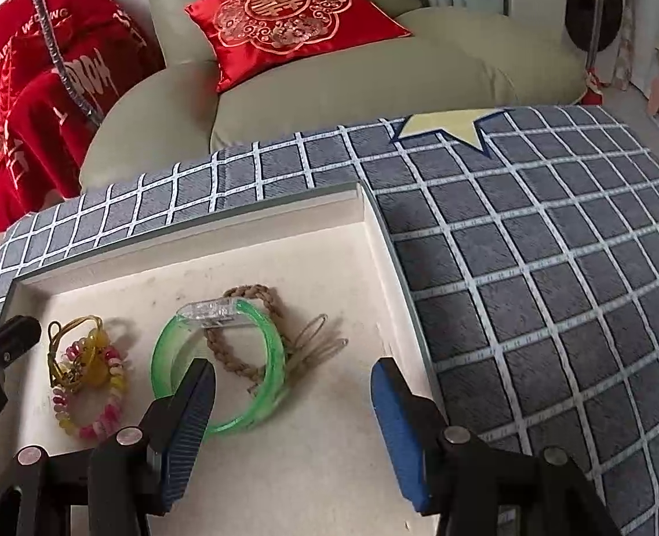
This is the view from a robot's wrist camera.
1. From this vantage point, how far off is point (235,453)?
15.5 centimeters
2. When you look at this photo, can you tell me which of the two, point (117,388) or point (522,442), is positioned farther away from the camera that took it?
point (117,388)
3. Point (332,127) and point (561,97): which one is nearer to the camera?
point (332,127)
